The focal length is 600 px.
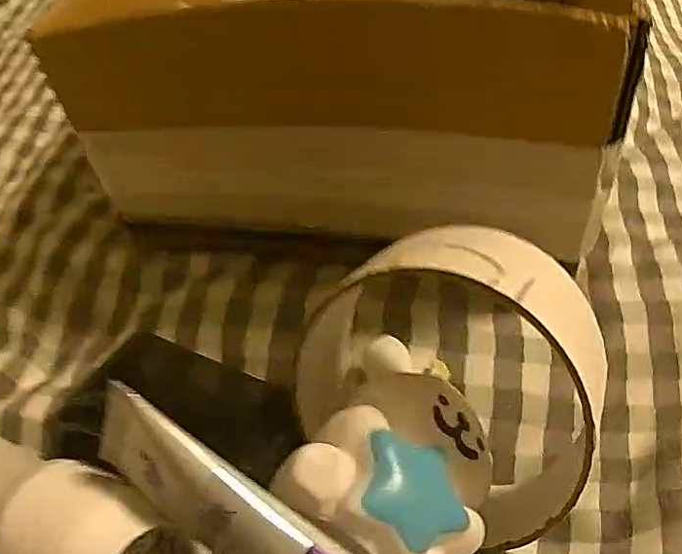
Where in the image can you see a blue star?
[397, 469]

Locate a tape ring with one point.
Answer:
(486, 275)

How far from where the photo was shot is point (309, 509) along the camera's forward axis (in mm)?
122

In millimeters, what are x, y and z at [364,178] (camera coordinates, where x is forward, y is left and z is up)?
(188, -7, 31)

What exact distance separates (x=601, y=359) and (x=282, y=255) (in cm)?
12.8

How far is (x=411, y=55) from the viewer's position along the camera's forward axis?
150 mm

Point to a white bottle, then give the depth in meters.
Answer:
[48,517], 0.121 meters

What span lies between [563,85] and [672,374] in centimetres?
10.5

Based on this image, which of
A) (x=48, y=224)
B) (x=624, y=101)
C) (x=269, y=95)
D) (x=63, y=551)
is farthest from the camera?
(x=48, y=224)

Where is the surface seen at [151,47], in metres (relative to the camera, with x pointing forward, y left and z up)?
(0.165, 0.056, 0.071)

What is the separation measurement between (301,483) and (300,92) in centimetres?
10.7

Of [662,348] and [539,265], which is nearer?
[539,265]

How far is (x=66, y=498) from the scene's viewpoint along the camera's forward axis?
0.408ft

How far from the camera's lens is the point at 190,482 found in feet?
0.370

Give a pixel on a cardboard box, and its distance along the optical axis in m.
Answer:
(349, 61), 0.156 m

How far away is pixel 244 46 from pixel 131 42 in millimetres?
37

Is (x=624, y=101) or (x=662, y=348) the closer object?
(x=624, y=101)

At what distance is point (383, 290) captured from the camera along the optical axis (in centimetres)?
21.3

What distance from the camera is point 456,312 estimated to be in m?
0.204

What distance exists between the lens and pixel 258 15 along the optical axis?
15.0cm

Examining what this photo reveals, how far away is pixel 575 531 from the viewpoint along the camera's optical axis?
15.0cm
